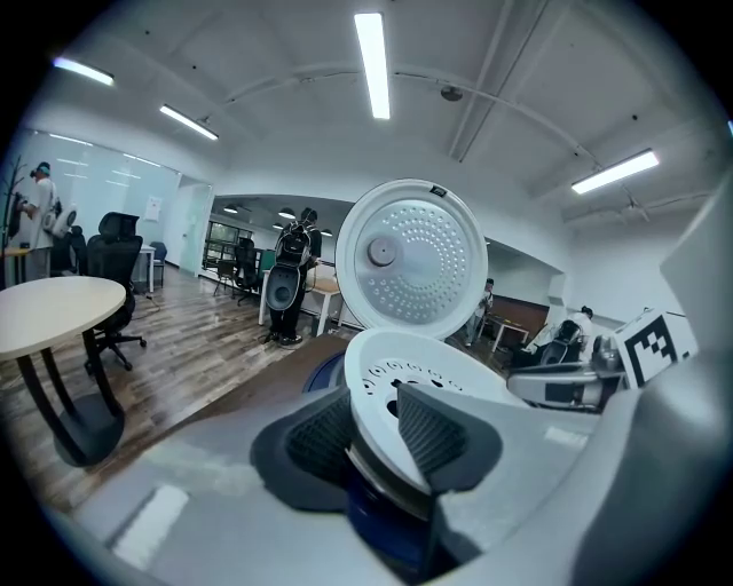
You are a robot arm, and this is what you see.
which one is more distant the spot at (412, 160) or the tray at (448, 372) The spot at (412, 160)
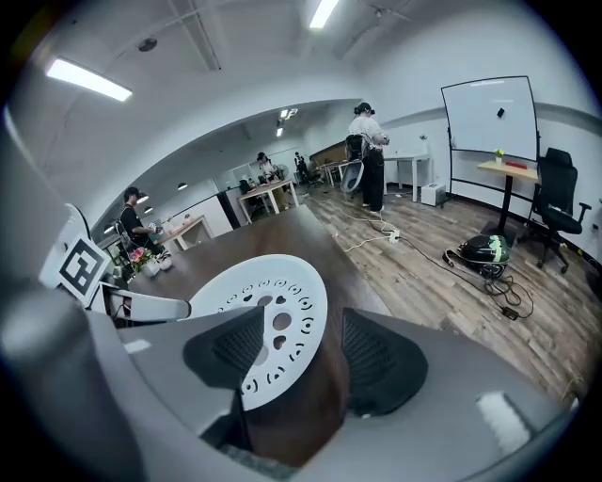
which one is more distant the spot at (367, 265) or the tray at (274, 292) The spot at (367, 265)
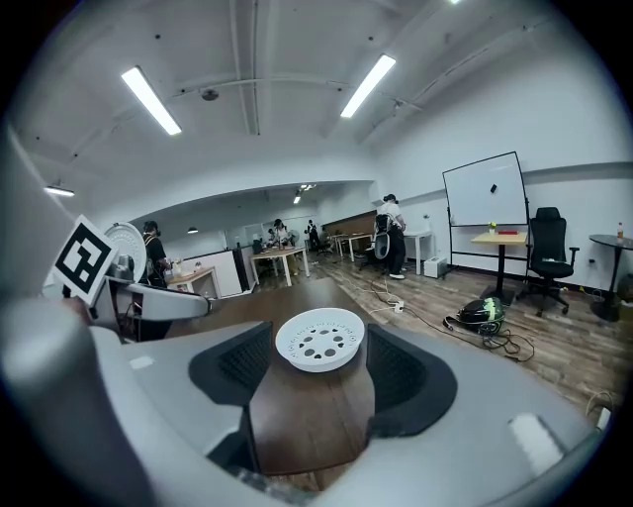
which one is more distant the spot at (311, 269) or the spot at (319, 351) The spot at (311, 269)
